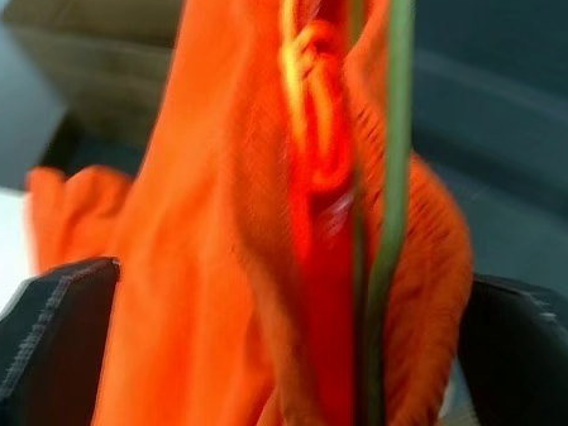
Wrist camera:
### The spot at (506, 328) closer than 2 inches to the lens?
No

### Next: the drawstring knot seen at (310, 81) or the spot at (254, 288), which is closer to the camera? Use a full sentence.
Between the drawstring knot seen at (310, 81) and the spot at (254, 288), the one more in the foreground is the spot at (254, 288).

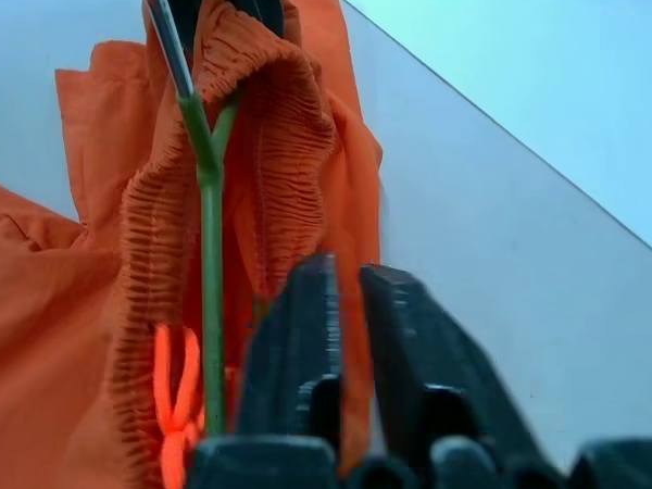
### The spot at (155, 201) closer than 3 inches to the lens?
No

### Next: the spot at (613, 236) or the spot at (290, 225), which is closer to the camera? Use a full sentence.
Between the spot at (613, 236) and the spot at (290, 225), the one more in the foreground is the spot at (290, 225).

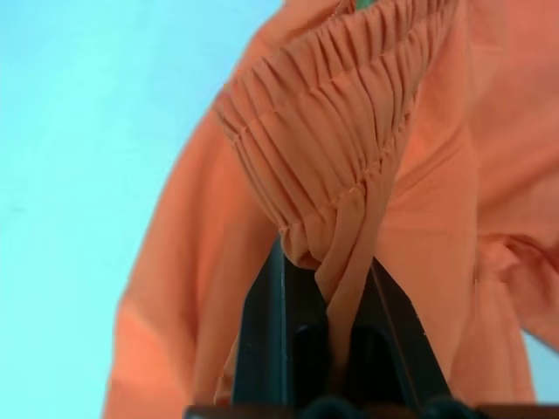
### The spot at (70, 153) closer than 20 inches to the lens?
Yes

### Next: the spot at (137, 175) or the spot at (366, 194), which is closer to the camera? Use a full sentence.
Between the spot at (137, 175) and the spot at (366, 194), the one more in the foreground is the spot at (366, 194).

